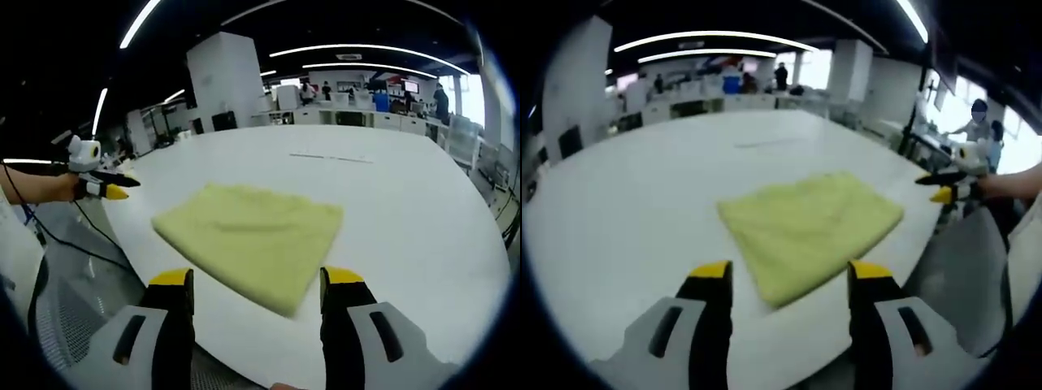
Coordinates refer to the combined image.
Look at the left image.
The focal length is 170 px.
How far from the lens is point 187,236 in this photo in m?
0.307

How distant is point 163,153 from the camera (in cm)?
121.6

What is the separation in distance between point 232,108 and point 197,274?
3.106 meters

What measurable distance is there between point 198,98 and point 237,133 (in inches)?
103.77

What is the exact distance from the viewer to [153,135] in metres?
5.701

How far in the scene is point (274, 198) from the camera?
1.205ft

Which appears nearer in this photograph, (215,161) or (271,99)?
(215,161)

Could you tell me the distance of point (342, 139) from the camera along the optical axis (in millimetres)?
664

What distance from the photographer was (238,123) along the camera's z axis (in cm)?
288.6

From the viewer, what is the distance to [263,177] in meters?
0.474

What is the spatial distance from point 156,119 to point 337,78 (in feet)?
25.165

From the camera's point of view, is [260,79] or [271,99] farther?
[260,79]

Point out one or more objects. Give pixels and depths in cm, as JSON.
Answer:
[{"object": "white pillar", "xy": [224, 82], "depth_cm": 259.1}, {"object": "thin pale strip", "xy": [329, 157], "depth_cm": 51.6}]

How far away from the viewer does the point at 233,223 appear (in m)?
0.321

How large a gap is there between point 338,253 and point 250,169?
0.390 metres

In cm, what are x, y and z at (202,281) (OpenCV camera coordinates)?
(-7.8, 12.4, 21.7)

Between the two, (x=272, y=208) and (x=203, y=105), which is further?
(x=203, y=105)

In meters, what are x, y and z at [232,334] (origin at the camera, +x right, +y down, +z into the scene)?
(-0.028, 0.156, 0.145)
